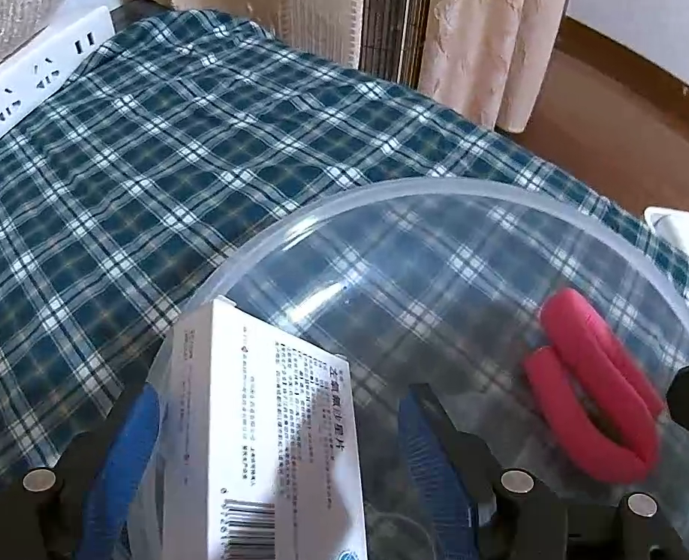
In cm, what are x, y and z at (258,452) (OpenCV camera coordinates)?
(-2.0, 4.2, 10.5)

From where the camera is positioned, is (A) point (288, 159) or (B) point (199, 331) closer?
(B) point (199, 331)

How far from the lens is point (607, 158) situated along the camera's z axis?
149.1 cm

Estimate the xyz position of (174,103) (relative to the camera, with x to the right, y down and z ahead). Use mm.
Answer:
(-109, -117, 272)

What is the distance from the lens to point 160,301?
185 millimetres

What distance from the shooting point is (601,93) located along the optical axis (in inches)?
69.91

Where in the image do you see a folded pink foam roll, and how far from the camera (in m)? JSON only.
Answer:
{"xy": [594, 397], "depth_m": 0.156}

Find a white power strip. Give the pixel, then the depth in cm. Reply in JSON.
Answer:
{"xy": [16, 97], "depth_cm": 25.0}

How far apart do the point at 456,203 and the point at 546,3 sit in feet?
4.002

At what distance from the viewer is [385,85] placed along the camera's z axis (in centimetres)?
28.4

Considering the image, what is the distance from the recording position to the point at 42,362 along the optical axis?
16.4 cm

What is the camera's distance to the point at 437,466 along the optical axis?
0.301ft

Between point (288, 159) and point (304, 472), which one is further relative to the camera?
point (288, 159)

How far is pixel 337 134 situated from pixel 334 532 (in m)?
0.207

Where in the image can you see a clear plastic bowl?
(425, 202)

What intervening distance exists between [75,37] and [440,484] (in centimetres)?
37.4

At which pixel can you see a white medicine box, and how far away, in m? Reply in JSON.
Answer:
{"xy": [275, 502], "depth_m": 0.104}

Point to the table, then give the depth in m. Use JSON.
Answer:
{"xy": [65, 224], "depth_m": 0.208}

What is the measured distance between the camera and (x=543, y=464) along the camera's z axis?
0.156 metres

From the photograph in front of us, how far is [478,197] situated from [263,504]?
0.145 metres

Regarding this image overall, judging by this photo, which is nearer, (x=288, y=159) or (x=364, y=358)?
(x=364, y=358)

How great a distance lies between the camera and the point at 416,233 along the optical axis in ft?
0.694
